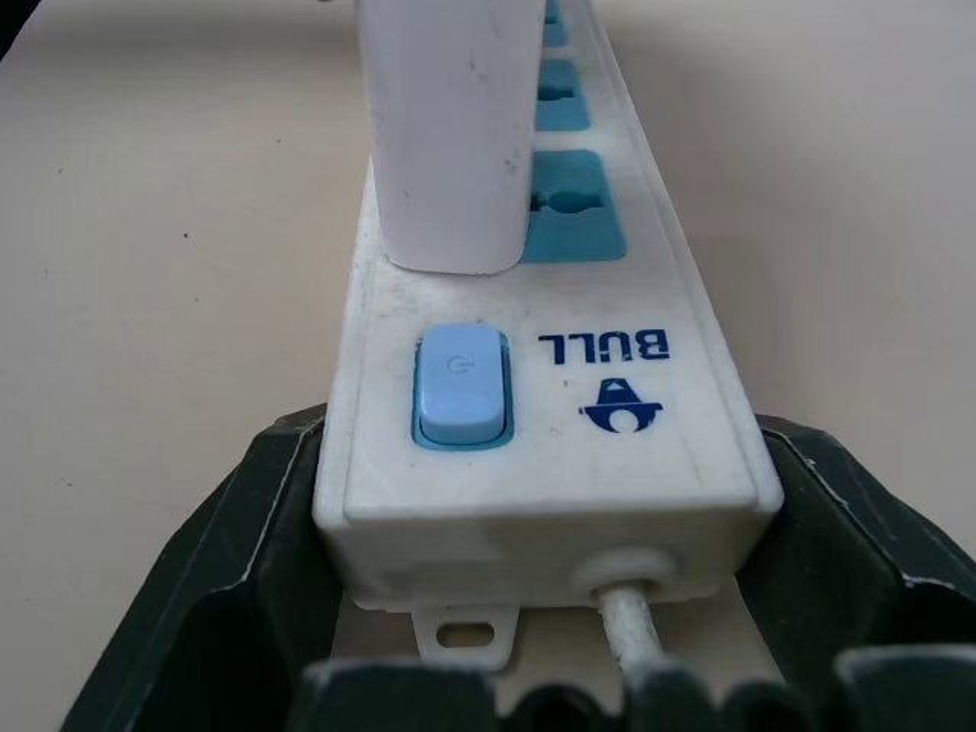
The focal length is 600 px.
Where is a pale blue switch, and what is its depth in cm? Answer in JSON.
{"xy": [456, 385], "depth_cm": 7.5}
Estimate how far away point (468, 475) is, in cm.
7.0
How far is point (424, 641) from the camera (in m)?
0.09
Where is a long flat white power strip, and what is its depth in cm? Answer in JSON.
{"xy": [610, 397], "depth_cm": 7.8}
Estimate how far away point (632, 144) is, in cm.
11.9
